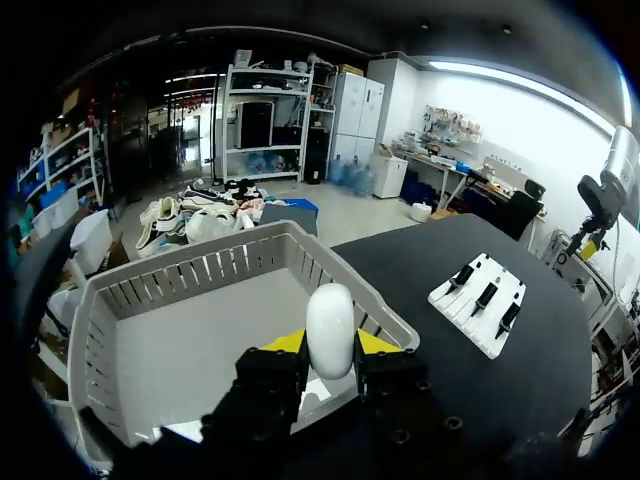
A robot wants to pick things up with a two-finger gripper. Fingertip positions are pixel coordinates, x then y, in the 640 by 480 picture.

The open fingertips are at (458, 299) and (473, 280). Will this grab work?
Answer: No

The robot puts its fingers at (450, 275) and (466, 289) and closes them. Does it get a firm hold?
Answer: Yes

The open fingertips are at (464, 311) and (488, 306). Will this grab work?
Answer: No

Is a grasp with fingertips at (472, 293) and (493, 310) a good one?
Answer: Yes

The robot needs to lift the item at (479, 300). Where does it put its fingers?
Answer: [[473, 296], [489, 310]]

